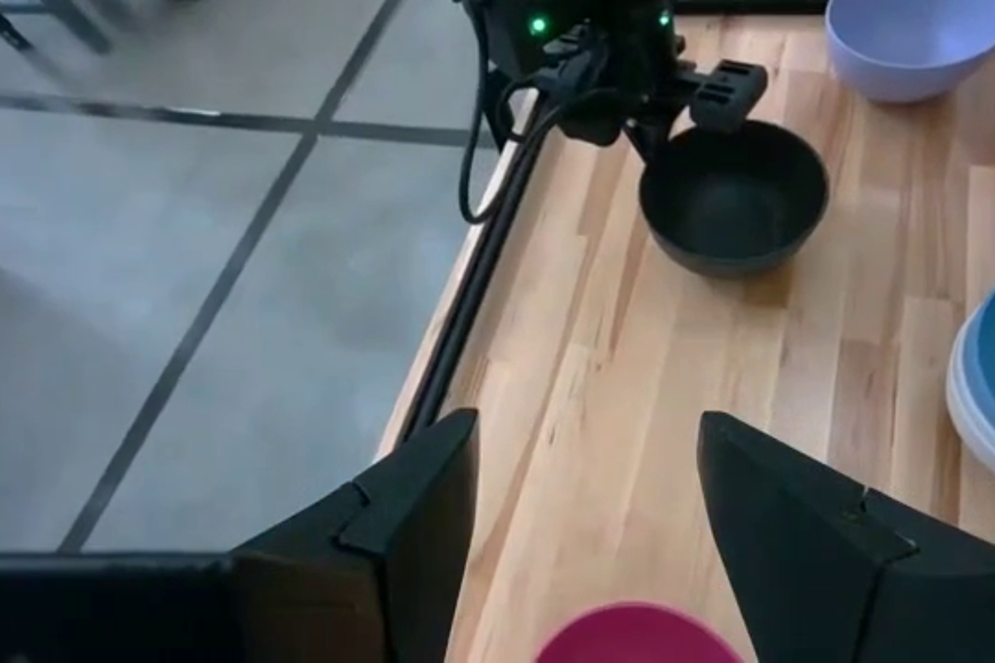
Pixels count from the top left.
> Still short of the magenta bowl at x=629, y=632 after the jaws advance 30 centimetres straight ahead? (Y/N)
N
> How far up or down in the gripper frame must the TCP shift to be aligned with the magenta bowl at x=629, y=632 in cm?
down 24.0 centimetres
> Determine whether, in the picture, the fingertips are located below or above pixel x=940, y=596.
above
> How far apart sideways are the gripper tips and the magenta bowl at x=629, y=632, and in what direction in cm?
right 4.0 centimetres
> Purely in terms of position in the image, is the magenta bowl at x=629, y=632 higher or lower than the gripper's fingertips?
lower
